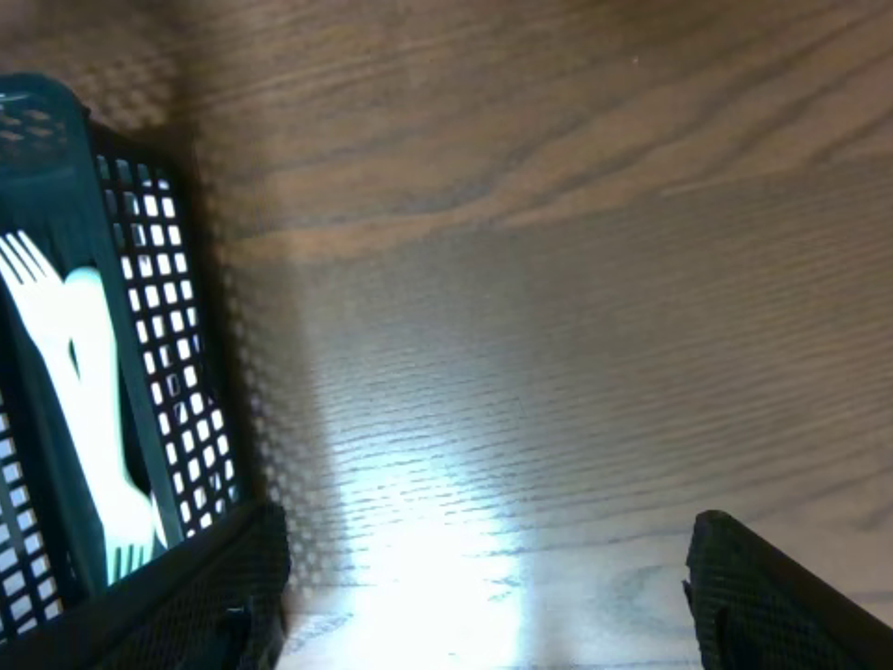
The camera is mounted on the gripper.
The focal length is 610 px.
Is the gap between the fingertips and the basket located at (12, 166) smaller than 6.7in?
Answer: No
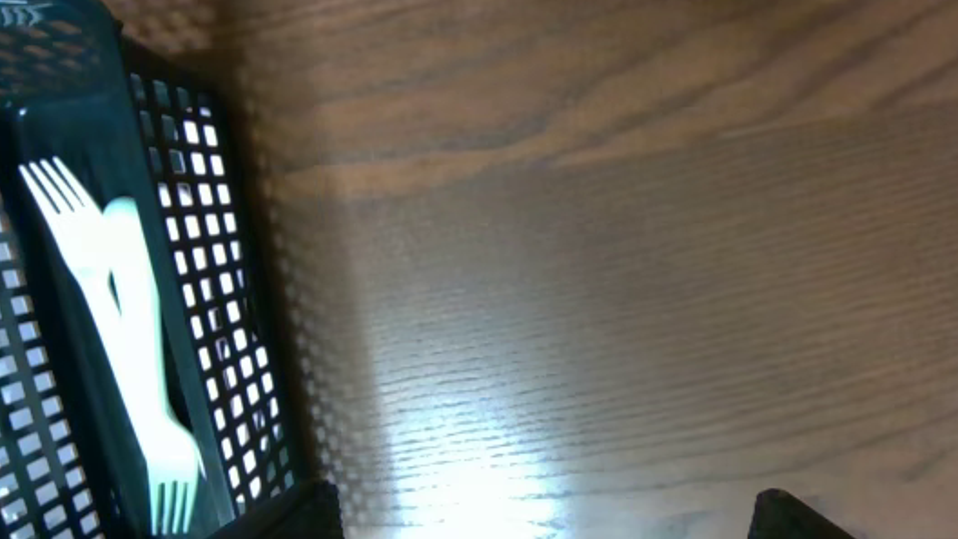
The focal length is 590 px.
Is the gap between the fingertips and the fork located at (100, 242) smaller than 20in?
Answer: Yes
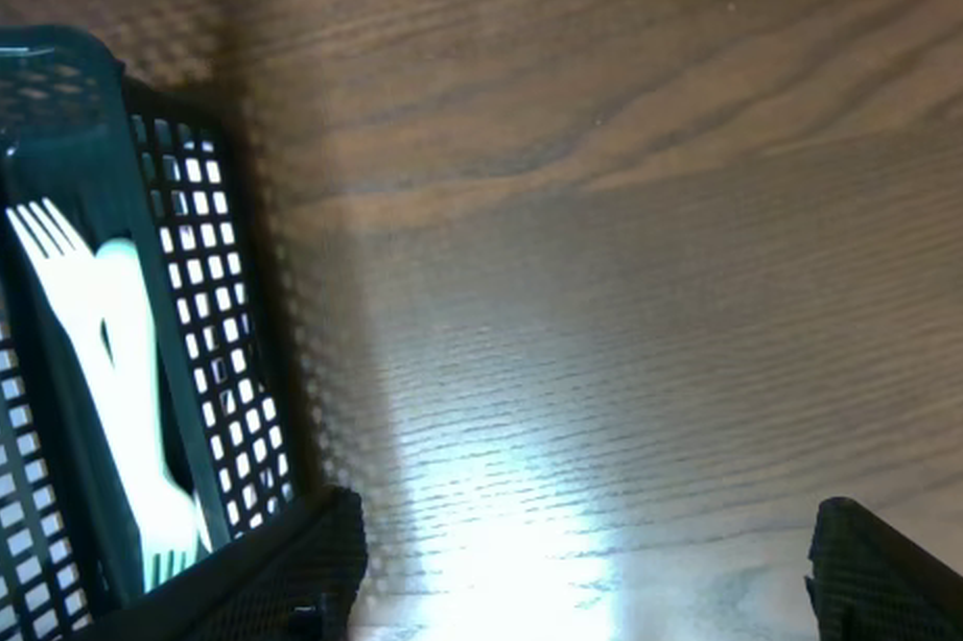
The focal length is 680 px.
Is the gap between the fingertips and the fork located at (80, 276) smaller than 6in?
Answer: No
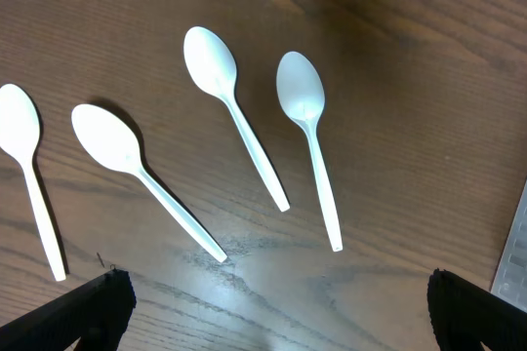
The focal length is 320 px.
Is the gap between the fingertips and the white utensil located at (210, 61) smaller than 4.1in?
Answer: No
